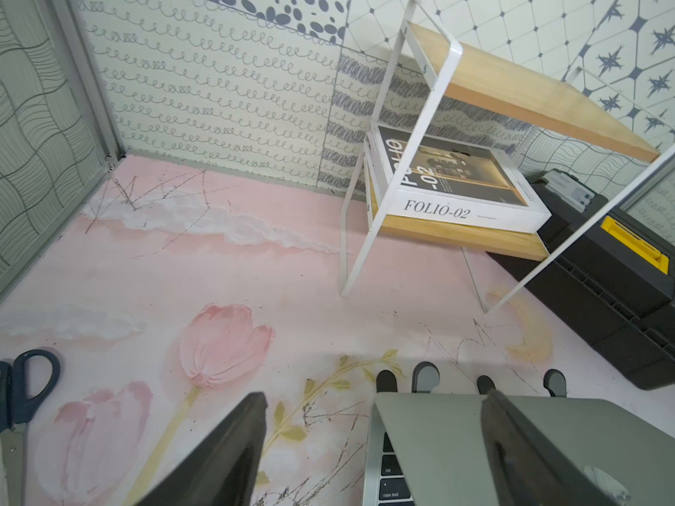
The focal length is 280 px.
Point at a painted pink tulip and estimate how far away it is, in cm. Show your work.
Pixel: (85, 454)
Edge pixels: (60, 409), (130, 467)
Size in pixels = √((130 - 60)² + (467 - 409)²) = 91 px
Actual size ≈ 9.4 cm
Distance from the camera = focal length × actual size / size in pixels = 280 × 9.4 / 91 = 28.9 cm
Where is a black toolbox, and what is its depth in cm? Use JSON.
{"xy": [662, 317], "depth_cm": 46.8}
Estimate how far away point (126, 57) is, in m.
0.446
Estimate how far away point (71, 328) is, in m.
0.336
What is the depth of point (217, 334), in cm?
38.0
